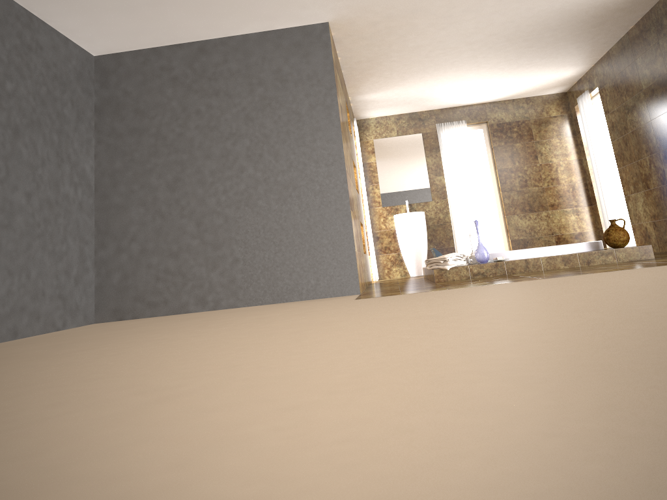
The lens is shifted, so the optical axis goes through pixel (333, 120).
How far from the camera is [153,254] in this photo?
4988 millimetres

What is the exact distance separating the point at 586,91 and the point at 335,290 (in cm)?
508

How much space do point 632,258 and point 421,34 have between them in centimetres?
293

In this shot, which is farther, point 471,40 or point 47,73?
point 471,40

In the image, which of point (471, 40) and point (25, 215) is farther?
point (471, 40)

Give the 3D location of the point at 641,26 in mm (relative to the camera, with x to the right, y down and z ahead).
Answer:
(3378, -1035, 6178)

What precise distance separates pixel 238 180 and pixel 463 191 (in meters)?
4.54

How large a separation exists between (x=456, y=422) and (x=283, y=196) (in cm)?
426

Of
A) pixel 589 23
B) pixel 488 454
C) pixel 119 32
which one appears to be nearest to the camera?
pixel 488 454

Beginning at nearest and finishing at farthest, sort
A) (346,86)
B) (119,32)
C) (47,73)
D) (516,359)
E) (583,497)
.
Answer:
(583,497) < (516,359) < (47,73) < (119,32) < (346,86)

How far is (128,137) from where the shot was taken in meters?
5.29

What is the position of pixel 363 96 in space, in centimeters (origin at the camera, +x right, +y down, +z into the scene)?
(41, -33, 785)

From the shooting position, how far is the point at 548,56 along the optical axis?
7.08 m

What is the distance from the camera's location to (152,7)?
471cm

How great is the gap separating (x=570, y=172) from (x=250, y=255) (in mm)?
5634

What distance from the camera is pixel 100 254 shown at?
5037mm

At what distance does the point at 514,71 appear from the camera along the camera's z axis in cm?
752

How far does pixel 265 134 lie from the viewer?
16.9ft

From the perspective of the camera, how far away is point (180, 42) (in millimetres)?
5452

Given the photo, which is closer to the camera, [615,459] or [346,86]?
[615,459]

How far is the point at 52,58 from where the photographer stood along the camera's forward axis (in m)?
4.79

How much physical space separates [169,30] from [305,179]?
1852 millimetres

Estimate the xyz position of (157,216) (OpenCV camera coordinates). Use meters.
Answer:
(-1.58, 0.86, 5.07)
